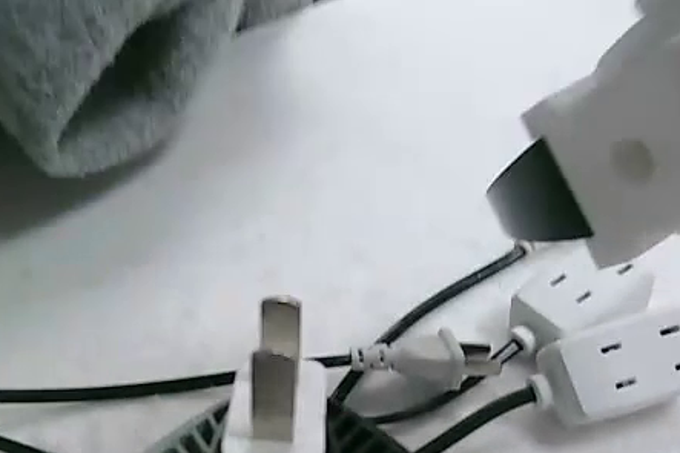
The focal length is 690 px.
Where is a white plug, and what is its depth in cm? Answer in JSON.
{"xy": [273, 446], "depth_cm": 11.2}
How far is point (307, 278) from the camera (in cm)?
26.4
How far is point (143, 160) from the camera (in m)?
0.315
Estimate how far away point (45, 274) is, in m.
0.268
